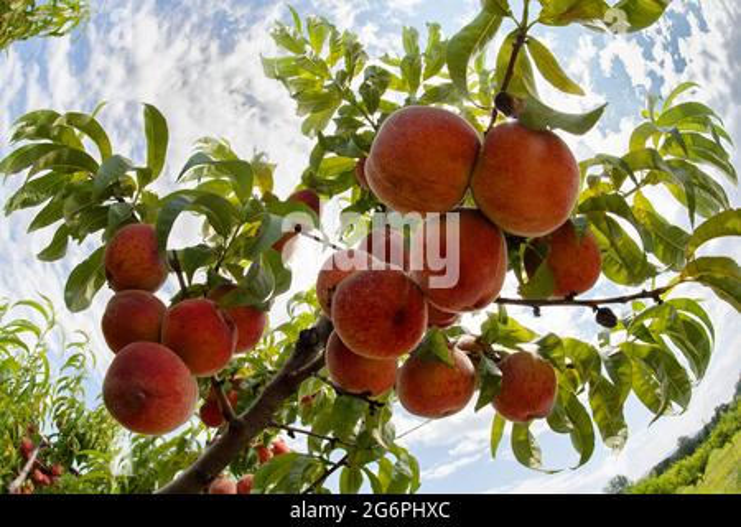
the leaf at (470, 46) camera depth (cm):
73
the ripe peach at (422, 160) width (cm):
7
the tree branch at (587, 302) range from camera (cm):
80
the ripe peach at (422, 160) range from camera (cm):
70
